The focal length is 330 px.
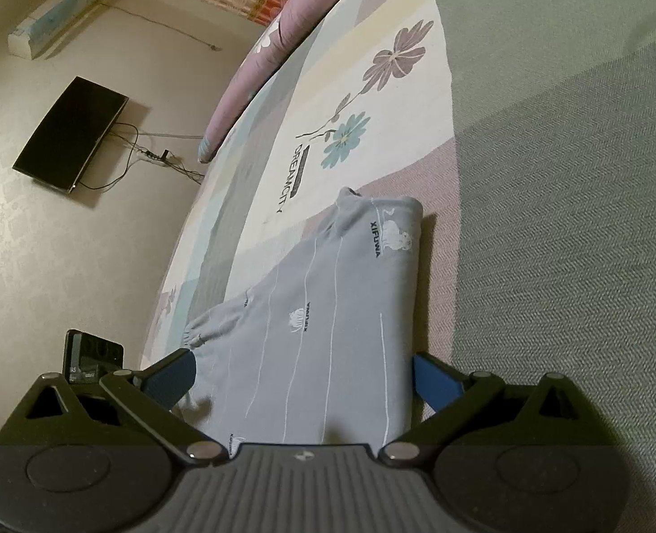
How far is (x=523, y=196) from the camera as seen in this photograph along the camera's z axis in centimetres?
12.9

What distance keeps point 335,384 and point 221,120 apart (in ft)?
4.11

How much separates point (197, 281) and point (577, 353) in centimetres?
64.5

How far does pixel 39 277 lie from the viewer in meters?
1.28

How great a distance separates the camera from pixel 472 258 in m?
0.14

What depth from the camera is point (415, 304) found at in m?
0.16

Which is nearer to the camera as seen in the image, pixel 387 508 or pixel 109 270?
pixel 387 508

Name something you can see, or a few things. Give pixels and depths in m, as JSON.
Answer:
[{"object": "bed sheet", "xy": [361, 115], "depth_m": 0.306}]

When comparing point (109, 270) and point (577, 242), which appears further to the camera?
point (109, 270)

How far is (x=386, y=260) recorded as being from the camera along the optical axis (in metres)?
0.17

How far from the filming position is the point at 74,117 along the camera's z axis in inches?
55.67

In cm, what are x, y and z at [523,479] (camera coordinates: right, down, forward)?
(3.6, 3.7, 4.3)

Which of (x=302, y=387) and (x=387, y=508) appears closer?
(x=387, y=508)

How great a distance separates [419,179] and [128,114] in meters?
2.20

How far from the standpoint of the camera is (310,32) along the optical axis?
2.443 ft

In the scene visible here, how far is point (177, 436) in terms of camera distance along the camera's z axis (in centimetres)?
5.8

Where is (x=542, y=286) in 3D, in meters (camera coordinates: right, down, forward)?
(0.082, 0.007, 0.109)

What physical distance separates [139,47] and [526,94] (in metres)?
2.68
